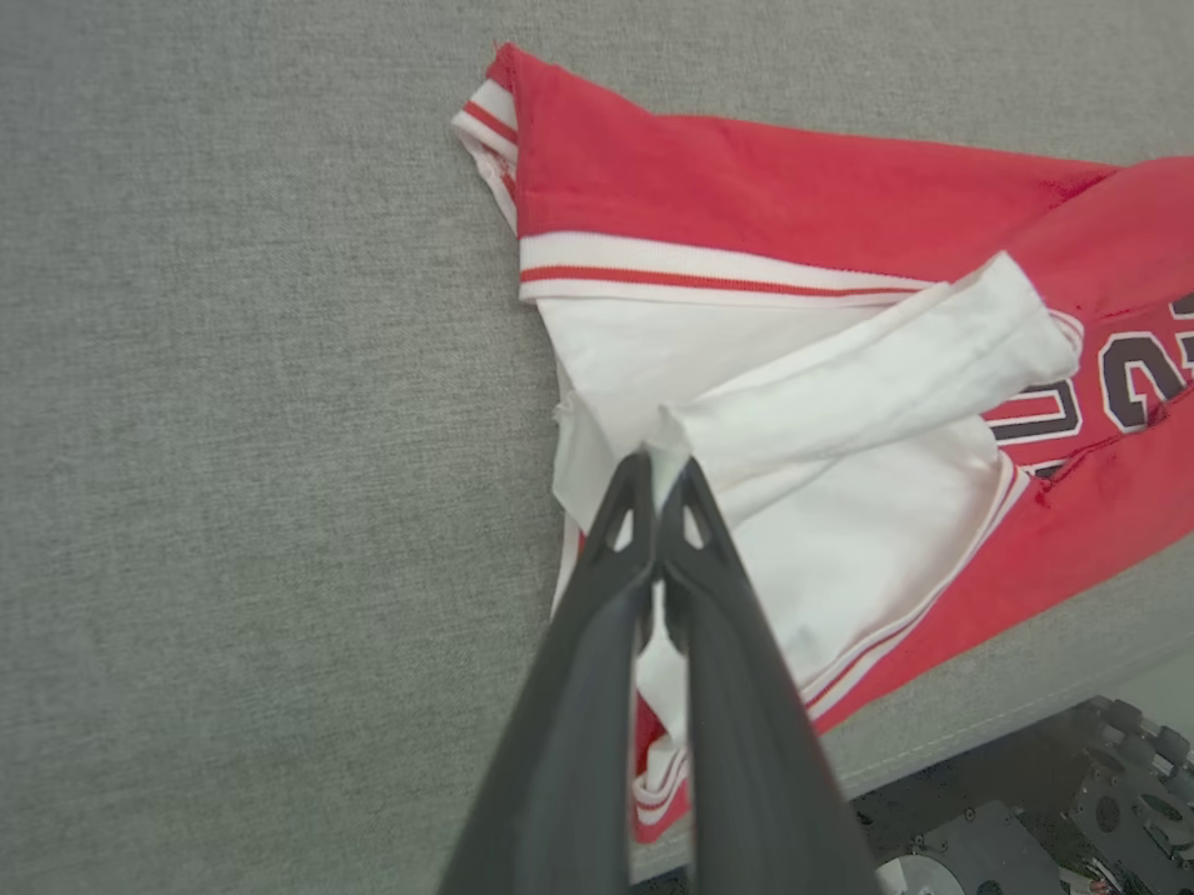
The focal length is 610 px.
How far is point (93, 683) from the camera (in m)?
0.128
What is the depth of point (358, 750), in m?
0.143
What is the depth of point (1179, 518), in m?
0.237
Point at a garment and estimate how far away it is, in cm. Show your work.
Pixel: (955, 283)
Endpoints: (870, 699), (950, 146)
Apparent size = sqrt((950 - 870)**2 + (699 - 146)**2) = 559 px
True size ~ 19.5 cm
Depth = focal length * true size / apparent size = 610 * 19.5 / 559 = 21.3 cm
